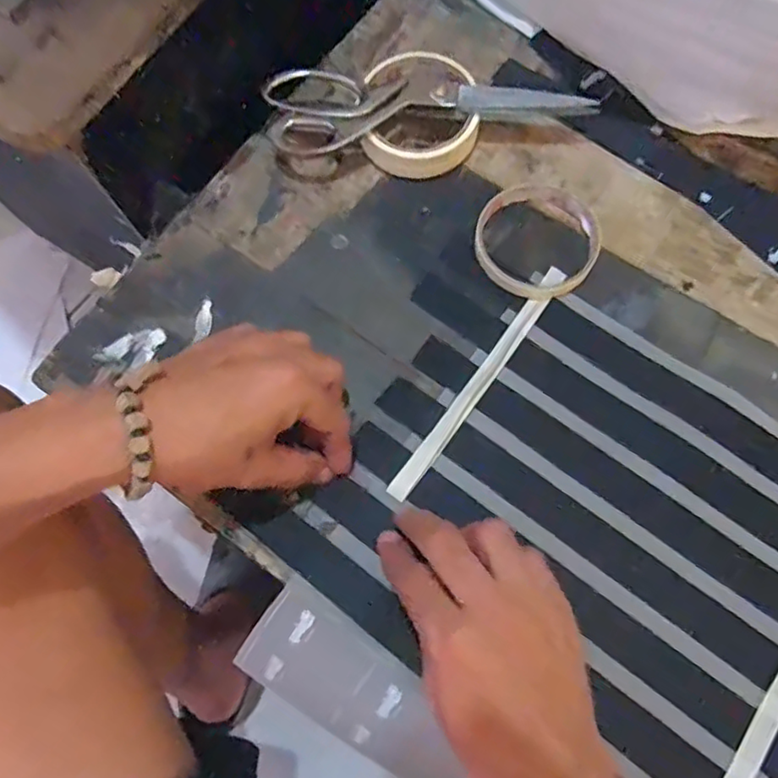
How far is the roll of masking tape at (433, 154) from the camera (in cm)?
45.0
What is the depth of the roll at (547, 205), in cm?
42.6
